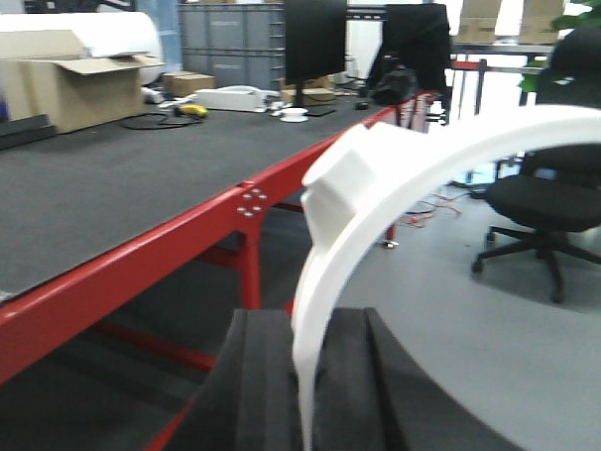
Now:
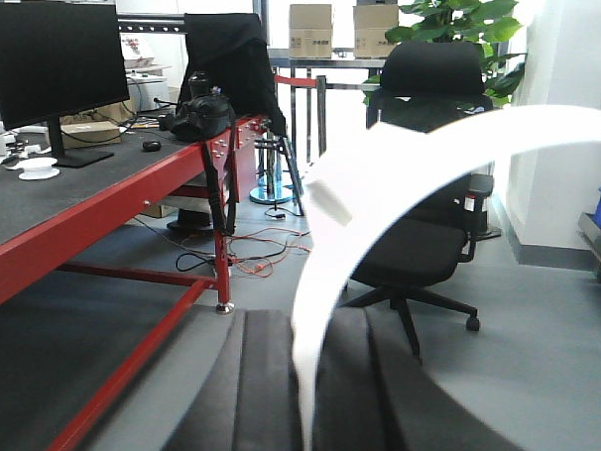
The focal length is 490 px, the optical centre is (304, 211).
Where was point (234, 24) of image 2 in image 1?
[427, 12]
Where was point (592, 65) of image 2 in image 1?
out of view
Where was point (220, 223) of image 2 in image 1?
hidden
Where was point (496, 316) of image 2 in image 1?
out of view
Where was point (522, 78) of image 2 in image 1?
out of view
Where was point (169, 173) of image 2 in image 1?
hidden
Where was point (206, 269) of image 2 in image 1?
hidden
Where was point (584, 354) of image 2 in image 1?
out of view
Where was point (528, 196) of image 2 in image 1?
out of view
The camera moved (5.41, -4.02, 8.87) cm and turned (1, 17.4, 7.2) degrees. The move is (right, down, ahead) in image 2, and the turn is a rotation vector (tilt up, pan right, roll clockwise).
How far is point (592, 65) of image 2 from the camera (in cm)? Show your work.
Same point in image 1: out of view, so can't triangulate
Depth ≈ 203.2 cm
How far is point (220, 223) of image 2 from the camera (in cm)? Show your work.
Same point in image 1: hidden, so can't triangulate
Depth ≈ 189.0 cm
